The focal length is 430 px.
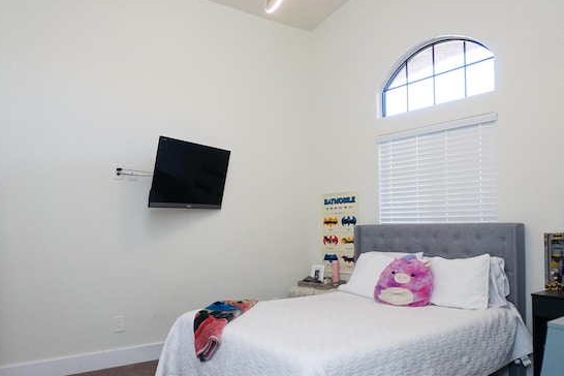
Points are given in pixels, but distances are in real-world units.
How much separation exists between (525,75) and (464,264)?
1.41 meters

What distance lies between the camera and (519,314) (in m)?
2.92

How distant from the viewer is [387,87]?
4.16 meters

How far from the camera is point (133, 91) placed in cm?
376

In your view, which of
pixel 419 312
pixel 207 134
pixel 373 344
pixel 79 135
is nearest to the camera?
pixel 373 344

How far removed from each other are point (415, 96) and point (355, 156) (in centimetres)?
81

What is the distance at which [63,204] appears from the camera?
11.1ft

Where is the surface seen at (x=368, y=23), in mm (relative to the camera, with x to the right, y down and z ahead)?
(855, -1635, 4255)

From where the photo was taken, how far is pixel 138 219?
3.72 meters

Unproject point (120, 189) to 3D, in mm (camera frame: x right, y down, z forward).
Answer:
(-1379, 13, 3638)

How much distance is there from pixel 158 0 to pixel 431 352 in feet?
11.9

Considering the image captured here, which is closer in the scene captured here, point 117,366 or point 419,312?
point 419,312

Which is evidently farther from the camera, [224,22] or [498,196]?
[224,22]

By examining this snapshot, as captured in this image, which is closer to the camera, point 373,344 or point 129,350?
point 373,344

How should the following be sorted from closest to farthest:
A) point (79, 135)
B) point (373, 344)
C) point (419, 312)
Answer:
point (373, 344) → point (419, 312) → point (79, 135)

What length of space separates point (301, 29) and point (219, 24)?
1.06m

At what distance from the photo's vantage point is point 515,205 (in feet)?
10.2

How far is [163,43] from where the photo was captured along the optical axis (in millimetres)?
3938

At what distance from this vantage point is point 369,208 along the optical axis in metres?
4.17

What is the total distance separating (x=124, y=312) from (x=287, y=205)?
77.0 inches

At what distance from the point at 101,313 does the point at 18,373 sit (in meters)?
0.68

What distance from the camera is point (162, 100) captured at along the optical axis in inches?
154

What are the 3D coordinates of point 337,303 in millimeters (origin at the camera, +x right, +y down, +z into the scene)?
(409, 853, 3197)
